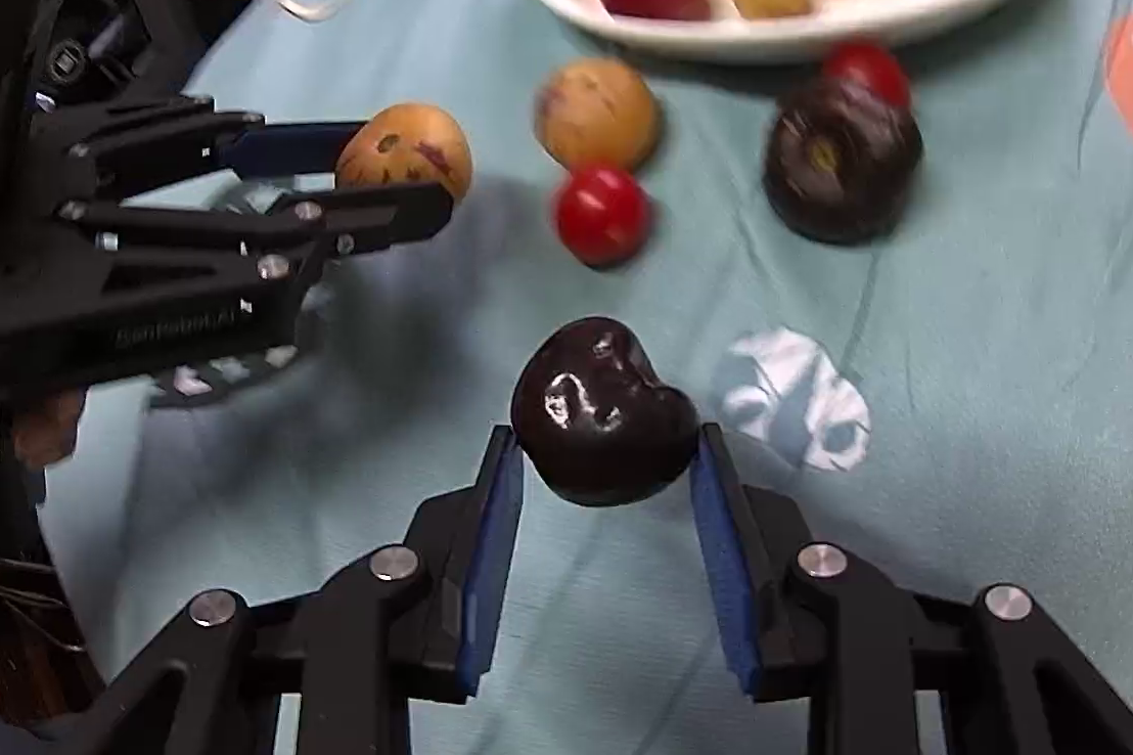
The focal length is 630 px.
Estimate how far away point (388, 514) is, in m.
0.182
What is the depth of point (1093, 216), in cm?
14.7
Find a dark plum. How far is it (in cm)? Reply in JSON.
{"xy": [604, 426], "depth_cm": 10.8}
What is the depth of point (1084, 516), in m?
0.117
